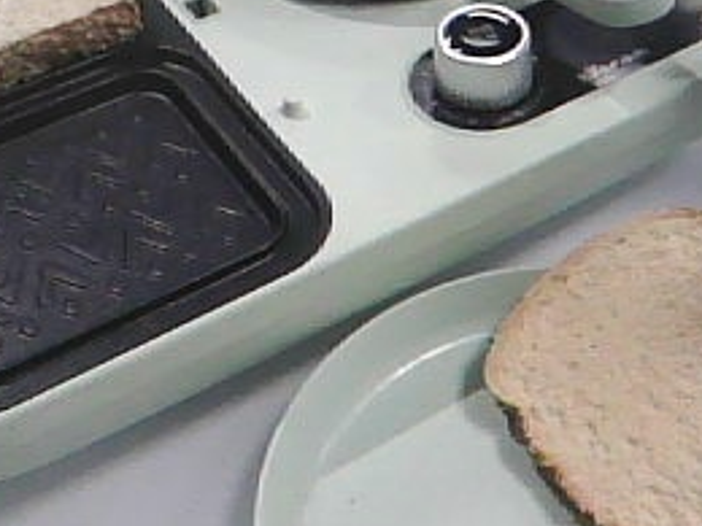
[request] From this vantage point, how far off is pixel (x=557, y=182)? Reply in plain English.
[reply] I'd estimate 18 in.
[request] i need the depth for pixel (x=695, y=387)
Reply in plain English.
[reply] Somewhere near 15 in.
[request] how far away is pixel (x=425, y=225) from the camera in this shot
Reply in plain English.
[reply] The depth is 17 in.
